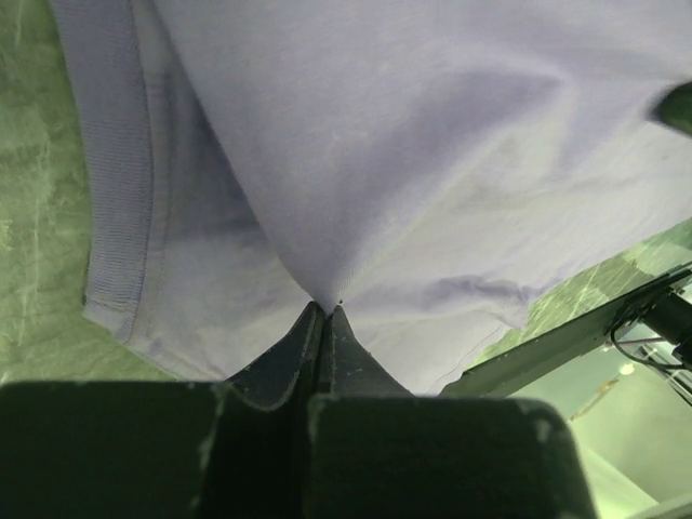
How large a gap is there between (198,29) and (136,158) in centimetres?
4.4

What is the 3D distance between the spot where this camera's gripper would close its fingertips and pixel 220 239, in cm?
5.4

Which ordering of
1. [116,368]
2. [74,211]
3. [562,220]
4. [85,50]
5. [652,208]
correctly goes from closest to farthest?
[85,50]
[74,211]
[116,368]
[562,220]
[652,208]

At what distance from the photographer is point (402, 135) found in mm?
168

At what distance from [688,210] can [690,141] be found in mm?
164

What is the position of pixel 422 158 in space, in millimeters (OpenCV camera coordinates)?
(32, -42, 173)

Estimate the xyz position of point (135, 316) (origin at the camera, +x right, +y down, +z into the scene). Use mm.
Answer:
(-83, 21, 167)

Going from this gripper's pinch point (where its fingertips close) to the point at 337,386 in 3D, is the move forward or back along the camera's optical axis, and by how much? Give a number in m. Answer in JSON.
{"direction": "back", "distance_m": 0.072}

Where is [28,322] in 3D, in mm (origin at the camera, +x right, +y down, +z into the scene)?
(-112, 21, 148)

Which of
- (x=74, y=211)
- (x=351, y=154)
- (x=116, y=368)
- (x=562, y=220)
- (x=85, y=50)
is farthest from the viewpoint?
(x=562, y=220)

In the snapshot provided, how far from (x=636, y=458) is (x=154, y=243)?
4.543 feet

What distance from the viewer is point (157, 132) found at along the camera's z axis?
0.13 m

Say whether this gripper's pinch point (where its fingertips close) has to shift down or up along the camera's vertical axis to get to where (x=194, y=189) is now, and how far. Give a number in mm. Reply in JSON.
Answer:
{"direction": "up", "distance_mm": 43}

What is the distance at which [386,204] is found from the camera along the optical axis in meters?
0.17

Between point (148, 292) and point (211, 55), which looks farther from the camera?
point (148, 292)

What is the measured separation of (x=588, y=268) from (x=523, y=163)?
0.820 ft

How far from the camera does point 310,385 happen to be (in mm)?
81

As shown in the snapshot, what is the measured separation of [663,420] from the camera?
41.02 inches

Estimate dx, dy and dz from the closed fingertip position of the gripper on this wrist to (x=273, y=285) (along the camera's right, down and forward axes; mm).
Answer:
(-28, -6, 51)

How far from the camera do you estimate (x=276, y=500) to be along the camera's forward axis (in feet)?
0.20

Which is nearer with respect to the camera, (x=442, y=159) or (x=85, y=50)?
(x=85, y=50)

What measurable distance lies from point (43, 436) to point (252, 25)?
0.12 meters

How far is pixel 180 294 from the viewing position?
174mm

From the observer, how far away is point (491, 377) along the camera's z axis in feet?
1.55

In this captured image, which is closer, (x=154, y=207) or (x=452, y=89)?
(x=154, y=207)

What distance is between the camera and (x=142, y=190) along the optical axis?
13.9cm

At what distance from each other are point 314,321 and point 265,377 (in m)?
0.04
